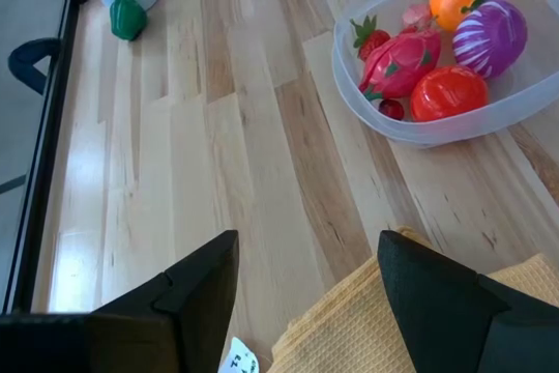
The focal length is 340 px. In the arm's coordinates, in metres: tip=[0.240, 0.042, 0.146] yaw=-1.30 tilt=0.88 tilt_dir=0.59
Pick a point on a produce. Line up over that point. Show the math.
Produce: at (491, 36)
Spot straight below the gripper: (370, 302)
Gap right in the image ≈ 0.112 m
Gap up in the image ≈ 0.182 m
Image right, in the arm's axes = (cos(yaw), sin(yaw)) = (cos(-1.30), sin(-1.30)) = (0.267, -0.964)
Image up, in the arm's axes = (-sin(yaw), cos(yaw)) = (0.964, 0.267)
Move = gap right × image right + gap up × image up = 0.112 × (0.267, -0.964) + 0.182 × (0.964, 0.267) = (0.205, -0.059) m
New position = tip + move = (0.240, 0.042) + (0.205, -0.059) = (0.445, -0.017) m
Length of the move = √(0.205² + (-0.059)²) = 0.213 m
Already lined up (within 0.02 m)? 0.213 ≥ 0.02, so no
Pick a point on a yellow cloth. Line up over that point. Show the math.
Yellow cloth: at (343, 338)
Spot straight below the gripper: (370, 302)
Gap right in the image ≈ -0.021 m
Gap up in the image ≈ -0.020 m
Image right, in the arm's axes = (cos(yaw), sin(yaw)) = (cos(-1.30), sin(-1.30)) = (0.267, -0.964)
Image up, in the arm's axes = (-sin(yaw), cos(yaw)) = (0.964, 0.267)
Move = gap right × image right + gap up × image up = -0.021 × (0.267, -0.964) + (-0.020) × (0.964, 0.267) = (-0.025, 0.015) m
New position = tip + move = (0.240, 0.042) + (-0.025, 0.015) = (0.215, 0.057) m
Length of the move = √((-0.025)² + 0.015²) = 0.029 m
Already lined up (within 0.02 m)? 0.029 ≥ 0.02, so no
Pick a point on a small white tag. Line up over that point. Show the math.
Small white tag: at (244, 357)
Spot straight below the gripper: (370, 302)
Gap right in the image ≈ -0.108 m
Gap up in the image ≈ -0.031 m
Image right, in the arm's axes = (cos(yaw), sin(yaw)) = (cos(-1.30), sin(-1.30)) = (0.267, -0.964)
Image up, in the arm's axes = (-sin(yaw), cos(yaw)) = (0.964, 0.267)
Move = gap right × image right + gap up × image up = -0.108 × (0.267, -0.964) + (-0.031) × (0.964, 0.267) = (-0.059, 0.096) m
New position = tip + move = (0.240, 0.042) + (-0.059, 0.096) = (0.181, 0.138) m
Length of the move = √((-0.059)² + 0.096²) = 0.113 m
Already lined up (within 0.02 m)? 0.113 ≥ 0.02, so no
